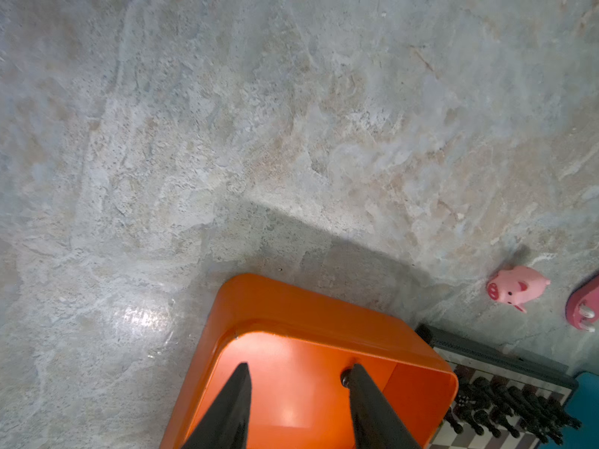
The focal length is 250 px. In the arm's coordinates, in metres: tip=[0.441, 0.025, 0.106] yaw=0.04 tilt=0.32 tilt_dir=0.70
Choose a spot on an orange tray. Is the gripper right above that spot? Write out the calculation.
Orange tray: at (300, 335)
Where the gripper would land: (263, 268)
Gap right in the picture ≈ 0.012 m
Gap up in the picture ≈ -0.016 m
Picture right, in the arm's axes = (cos(yaw), sin(yaw)) = (cos(0.04), sin(0.04)) = (0.999, 0.040)
Picture up, in the arm's axes = (-sin(yaw), cos(yaw)) = (-0.040, 0.999)
Move = gap right * picture right + gap up * picture up = 0.012 * (0.999, 0.040) + (-0.016) * (-0.040, 0.999) = (0.013, -0.016) m
New position = tip + move = (0.441, 0.025) + (0.013, -0.016) = (0.454, 0.009) m
Distance to move = sqrt(0.013^2 + (-0.016)^2) = 0.021 m
Lined up (within 0.02 m)? 0.021 >= 0.02, so no
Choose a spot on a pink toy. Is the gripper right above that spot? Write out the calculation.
Pink toy: at (517, 286)
Where the gripper would land: (263, 268)
Gap right in the picture ≈ 0.232 m
Gap up in the picture ≈ -0.035 m
Picture right, in the arm's axes = (cos(yaw), sin(yaw)) = (cos(0.04), sin(0.04)) = (0.999, 0.040)
Picture up, in the arm's axes = (-sin(yaw), cos(yaw)) = (-0.040, 0.999)
Move = gap right * picture right + gap up * picture up = 0.232 * (0.999, 0.040) + (-0.035) * (-0.040, 0.999) = (0.233, -0.026) m
New position = tip + move = (0.441, 0.025) + (0.233, -0.026) = (0.674, -0.001) m
Distance to move = sqrt(0.233^2 + (-0.026)^2) = 0.234 m
Lined up (within 0.02 m)? 0.234 >= 0.02, so no
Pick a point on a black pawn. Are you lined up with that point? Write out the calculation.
Black pawn: at (485, 421)
Where the gripper would land: (263, 268)
Gap right in the picture ≈ 0.231 m
Gap up in the picture ≈ -0.186 m
Picture right, in the arm's axes = (cos(yaw), sin(yaw)) = (cos(0.04), sin(0.04)) = (0.999, 0.040)
Picture up, in the arm's axes = (-sin(yaw), cos(yaw)) = (-0.040, 0.999)
Move = gap right * picture right + gap up * picture up = 0.231 * (0.999, 0.040) + (-0.186) * (-0.040, 0.999) = (0.238, -0.177) m
New position = tip + move = (0.441, 0.025) + (0.238, -0.177) = (0.679, -0.152) m
Distance to move = sqrt(0.238^2 + (-0.177)^2) = 0.297 m
Lined up (within 0.02 m)? 0.297 >= 0.02, so no
